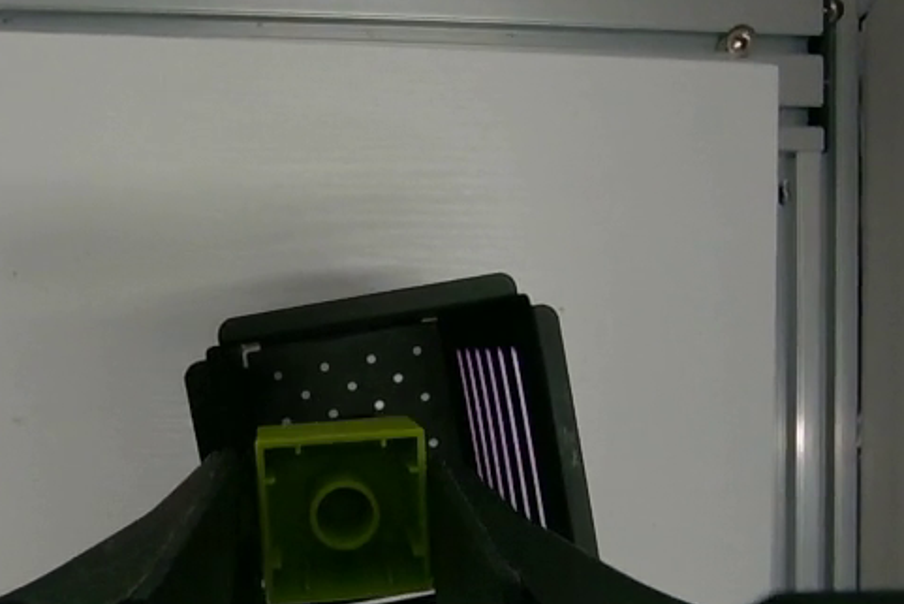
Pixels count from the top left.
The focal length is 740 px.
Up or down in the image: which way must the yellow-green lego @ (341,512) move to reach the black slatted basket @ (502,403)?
up
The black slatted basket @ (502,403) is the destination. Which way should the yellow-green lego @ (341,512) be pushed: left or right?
right
